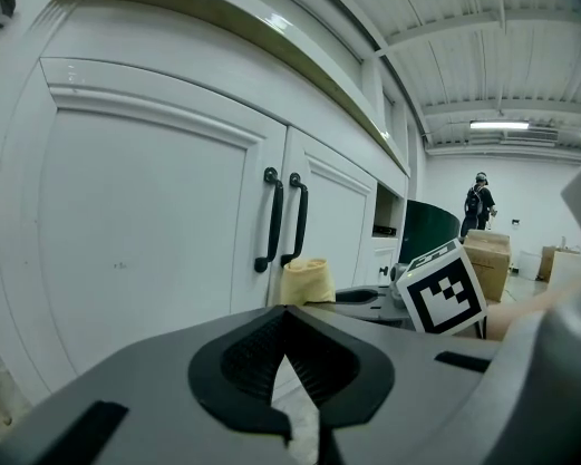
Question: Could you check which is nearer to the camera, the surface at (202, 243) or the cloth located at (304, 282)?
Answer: The surface at (202, 243).

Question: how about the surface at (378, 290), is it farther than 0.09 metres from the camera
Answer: Yep.

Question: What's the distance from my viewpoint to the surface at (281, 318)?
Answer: 0.101 metres.

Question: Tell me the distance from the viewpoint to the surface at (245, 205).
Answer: 0.177 metres.

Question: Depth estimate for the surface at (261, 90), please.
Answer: 0.159 metres.

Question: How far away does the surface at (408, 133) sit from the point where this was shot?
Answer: 2.726 metres.

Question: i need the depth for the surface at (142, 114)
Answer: 0.093 metres.

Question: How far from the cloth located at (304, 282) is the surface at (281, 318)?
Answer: 0.105 metres.

